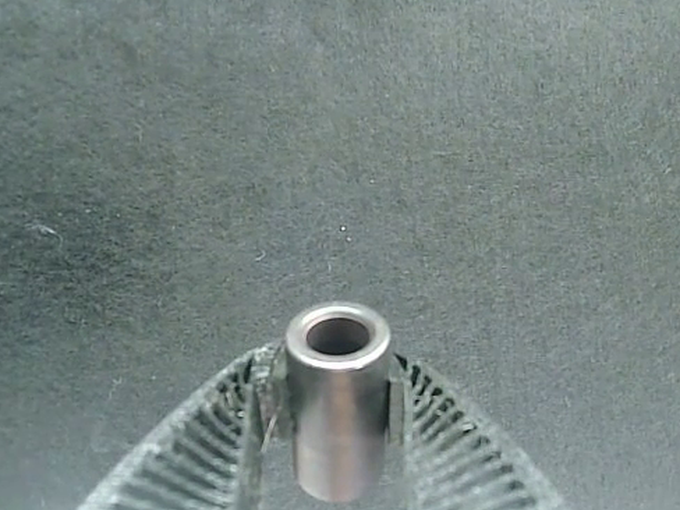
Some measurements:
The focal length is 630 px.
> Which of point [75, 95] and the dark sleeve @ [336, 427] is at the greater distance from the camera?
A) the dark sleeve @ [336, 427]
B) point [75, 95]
B
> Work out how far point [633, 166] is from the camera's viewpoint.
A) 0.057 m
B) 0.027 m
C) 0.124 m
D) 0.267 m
D
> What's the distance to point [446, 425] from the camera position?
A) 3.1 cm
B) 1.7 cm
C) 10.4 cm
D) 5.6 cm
C
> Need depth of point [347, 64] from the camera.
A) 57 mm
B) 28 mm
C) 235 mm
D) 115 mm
C
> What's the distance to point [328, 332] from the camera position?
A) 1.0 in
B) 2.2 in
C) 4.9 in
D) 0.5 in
C
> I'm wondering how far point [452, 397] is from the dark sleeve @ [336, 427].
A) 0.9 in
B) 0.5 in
A
